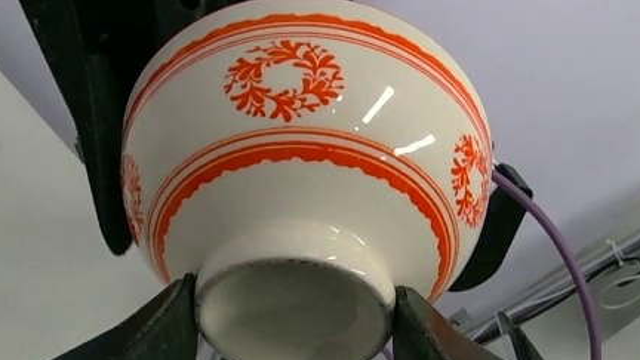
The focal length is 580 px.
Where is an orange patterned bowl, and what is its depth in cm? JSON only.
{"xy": [310, 145], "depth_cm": 12.9}
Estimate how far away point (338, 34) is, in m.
0.138
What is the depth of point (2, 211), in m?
0.616
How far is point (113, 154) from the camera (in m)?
0.193
